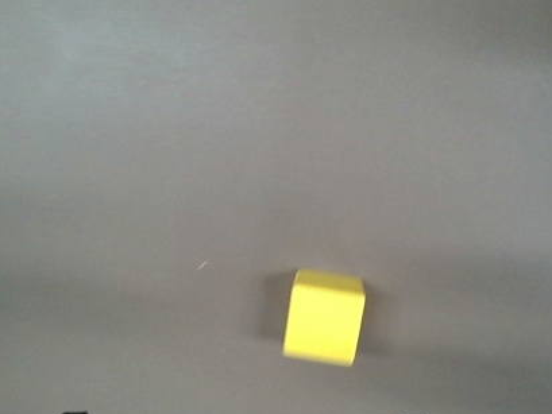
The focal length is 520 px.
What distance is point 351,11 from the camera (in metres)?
0.372

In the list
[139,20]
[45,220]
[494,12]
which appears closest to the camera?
[494,12]

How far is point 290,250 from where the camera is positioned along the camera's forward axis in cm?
39.7

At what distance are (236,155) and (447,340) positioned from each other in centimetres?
21.3

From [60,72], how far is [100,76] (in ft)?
0.104

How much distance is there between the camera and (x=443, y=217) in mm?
382

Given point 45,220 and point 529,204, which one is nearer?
point 529,204

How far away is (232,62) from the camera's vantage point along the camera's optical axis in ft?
1.263

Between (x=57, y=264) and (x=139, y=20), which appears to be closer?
(x=139, y=20)

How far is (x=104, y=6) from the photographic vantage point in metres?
0.390

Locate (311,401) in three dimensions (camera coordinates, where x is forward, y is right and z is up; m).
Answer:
(0.410, 0.028, -0.156)

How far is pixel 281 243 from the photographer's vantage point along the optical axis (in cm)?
39.8

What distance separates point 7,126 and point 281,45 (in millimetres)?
221

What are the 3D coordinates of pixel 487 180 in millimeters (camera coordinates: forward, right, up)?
(375, 152, 19)

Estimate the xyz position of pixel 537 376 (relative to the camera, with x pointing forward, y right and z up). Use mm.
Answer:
(387, 200, -130)

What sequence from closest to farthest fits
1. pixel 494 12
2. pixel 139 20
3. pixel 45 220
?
pixel 494 12
pixel 139 20
pixel 45 220

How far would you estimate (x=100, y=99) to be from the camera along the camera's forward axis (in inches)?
15.72

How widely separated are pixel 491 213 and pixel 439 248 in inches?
1.77

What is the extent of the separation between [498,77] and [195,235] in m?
0.248

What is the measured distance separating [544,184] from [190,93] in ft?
0.866

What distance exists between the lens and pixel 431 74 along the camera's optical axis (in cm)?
37.1

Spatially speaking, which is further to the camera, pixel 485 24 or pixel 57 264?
pixel 57 264

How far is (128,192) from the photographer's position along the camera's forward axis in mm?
406
